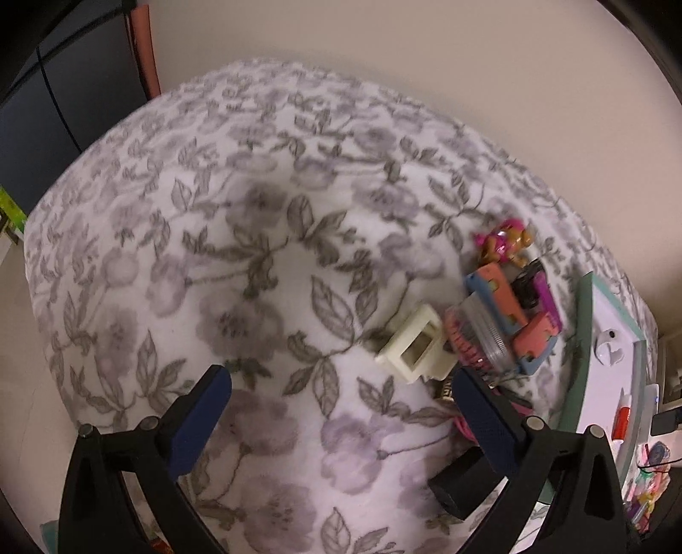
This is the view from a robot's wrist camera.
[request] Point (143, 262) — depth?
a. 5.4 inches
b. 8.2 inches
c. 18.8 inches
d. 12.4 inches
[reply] b
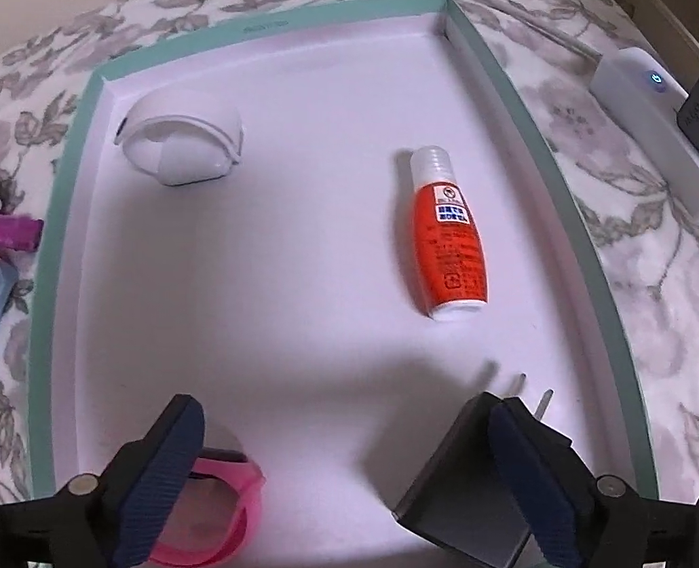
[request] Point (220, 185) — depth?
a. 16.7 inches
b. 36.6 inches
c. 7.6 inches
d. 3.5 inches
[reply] c
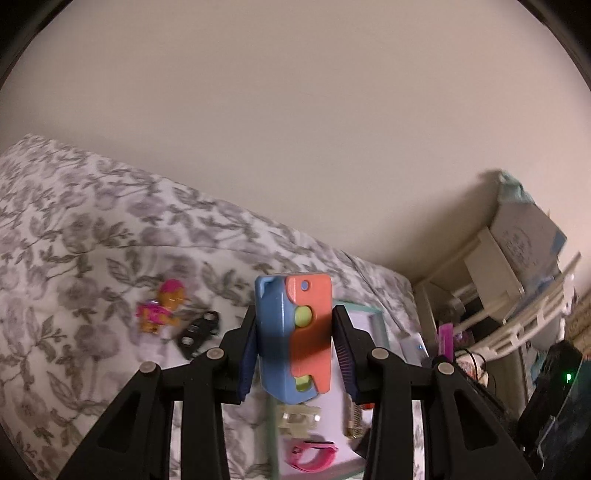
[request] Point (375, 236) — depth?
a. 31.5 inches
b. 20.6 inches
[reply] b
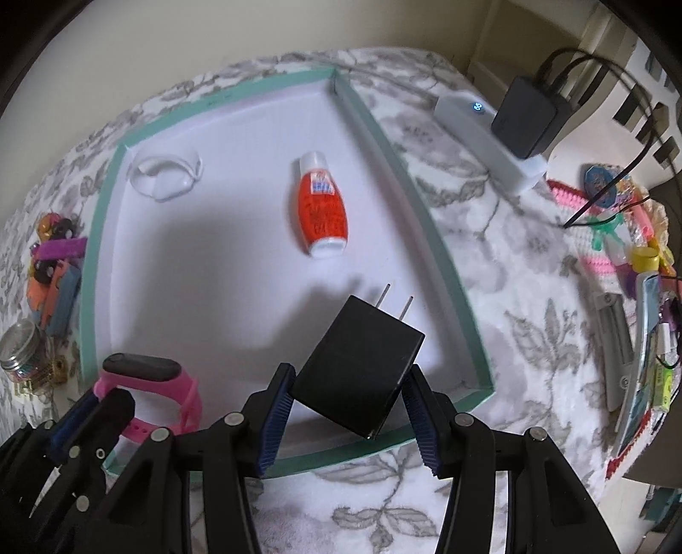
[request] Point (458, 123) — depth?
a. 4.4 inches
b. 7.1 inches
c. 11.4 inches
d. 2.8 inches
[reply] b
